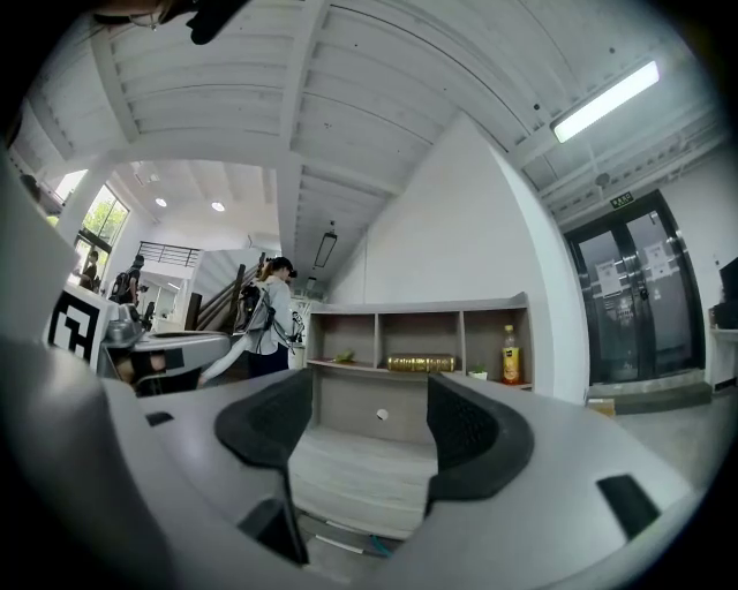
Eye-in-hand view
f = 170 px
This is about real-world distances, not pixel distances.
What's the straight distance from the spot at [379, 394] over to the spot at [360, 197]? A rough figure will do.
=> 221 centimetres
Is the spot at [511, 241] more in the foreground than the spot at [501, 362]? Write 1 for yes and 0 for no.
=> 0
how far behind the spot at [379, 394], depth-wise, is the spot at [412, 172]? A rough figure will do.
=> 96 centimetres
Tell me the distance from the viewpoint to the spot at [360, 197]. A rough figure will do.
=> 214 centimetres
